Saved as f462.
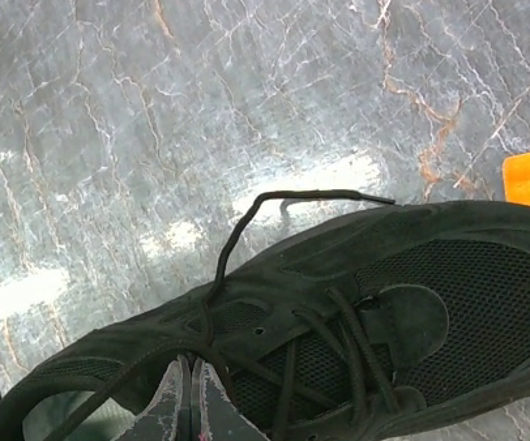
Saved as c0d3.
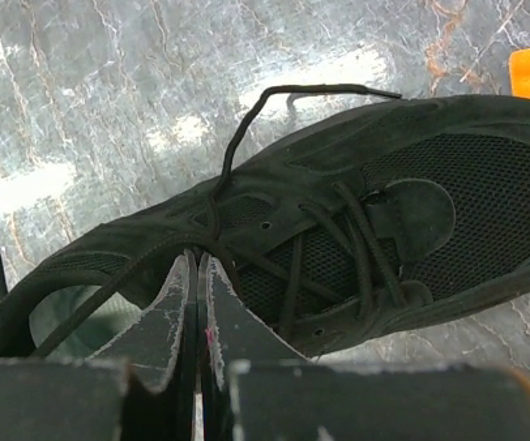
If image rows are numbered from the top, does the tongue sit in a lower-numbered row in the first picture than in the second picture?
No.
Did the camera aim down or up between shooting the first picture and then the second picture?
Down.
